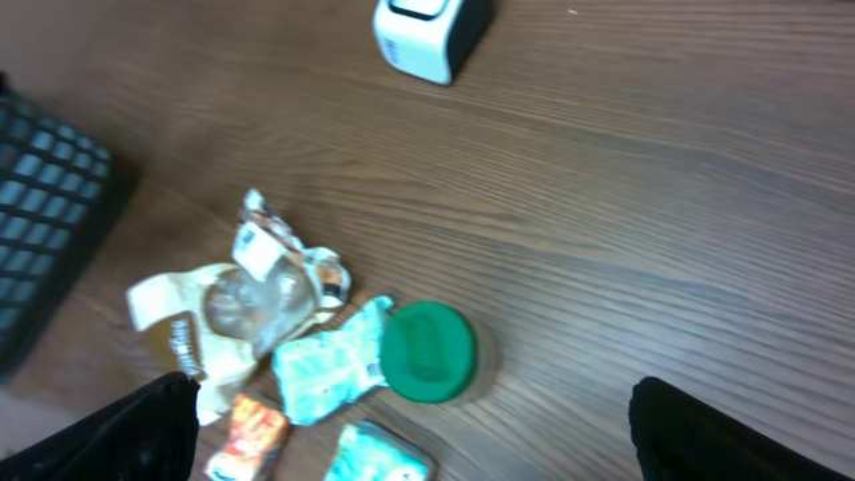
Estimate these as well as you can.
(1) the green cap how wide
Solution: approximately 0.065m
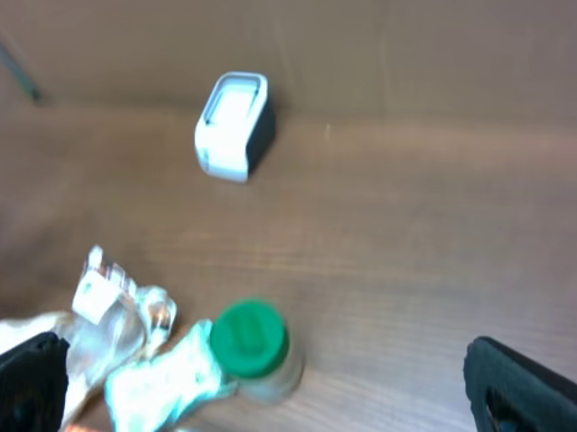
(2) the small white scanner how wide
Solution: approximately 0.107m
